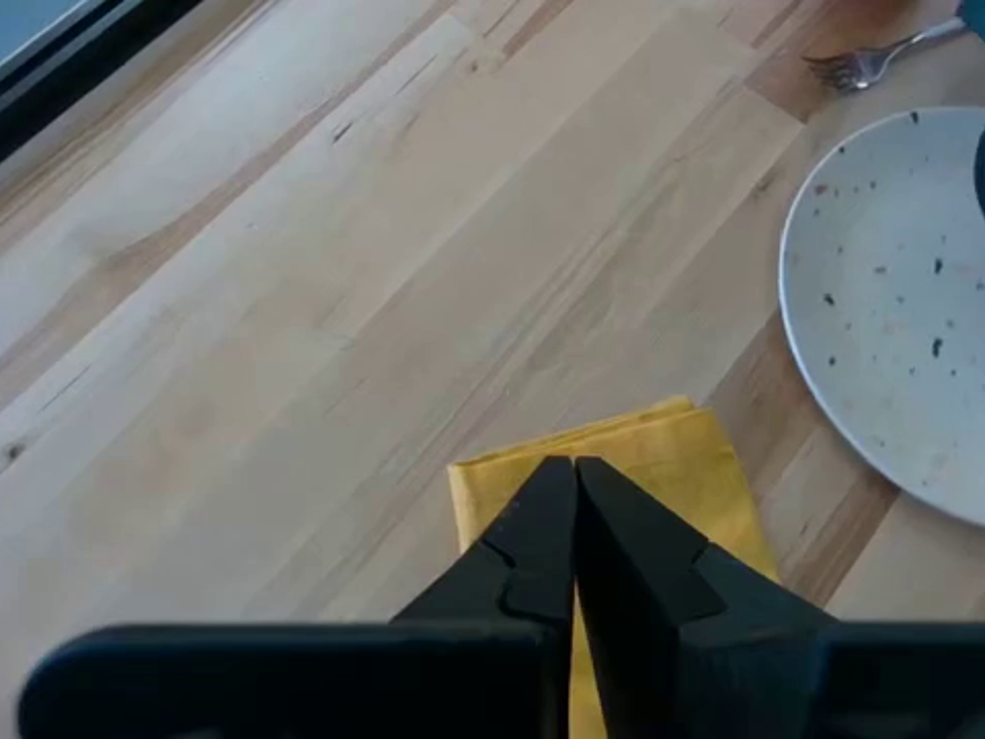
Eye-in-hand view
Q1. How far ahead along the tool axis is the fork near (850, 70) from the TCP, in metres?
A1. around 0.279 metres

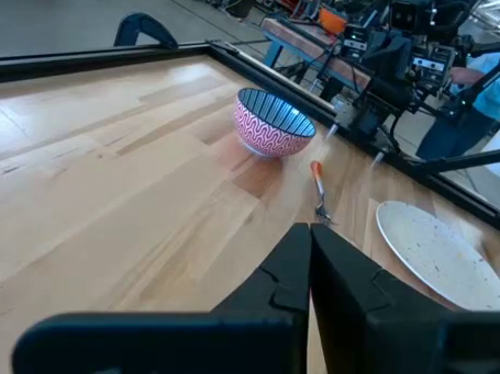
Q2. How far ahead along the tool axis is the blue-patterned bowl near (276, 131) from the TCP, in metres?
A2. around 0.341 metres

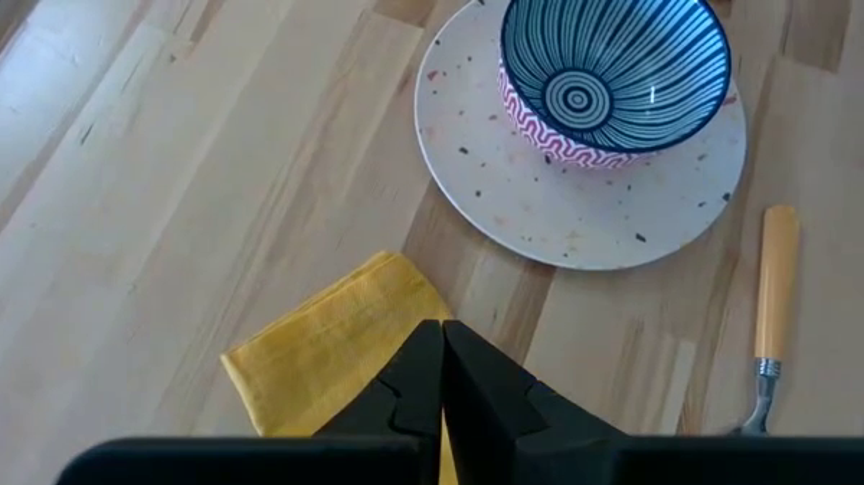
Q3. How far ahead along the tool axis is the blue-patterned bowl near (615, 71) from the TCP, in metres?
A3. around 0.215 metres

